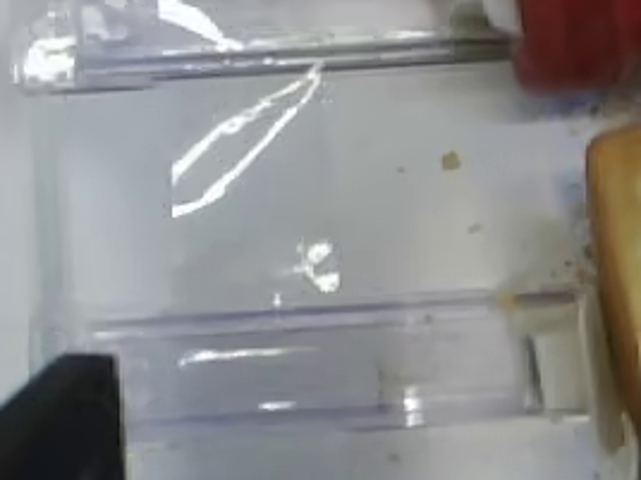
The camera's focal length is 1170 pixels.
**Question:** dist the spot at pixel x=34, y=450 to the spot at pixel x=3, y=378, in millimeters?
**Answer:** 248 millimeters.

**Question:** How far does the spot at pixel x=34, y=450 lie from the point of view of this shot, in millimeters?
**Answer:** 97 millimeters.

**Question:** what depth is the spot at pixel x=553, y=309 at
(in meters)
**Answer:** 0.328 meters.

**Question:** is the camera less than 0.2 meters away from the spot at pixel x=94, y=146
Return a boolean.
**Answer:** False

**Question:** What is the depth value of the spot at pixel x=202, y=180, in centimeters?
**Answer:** 33.2 centimeters.

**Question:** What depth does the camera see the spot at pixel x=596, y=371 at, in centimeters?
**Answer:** 27.8 centimeters.

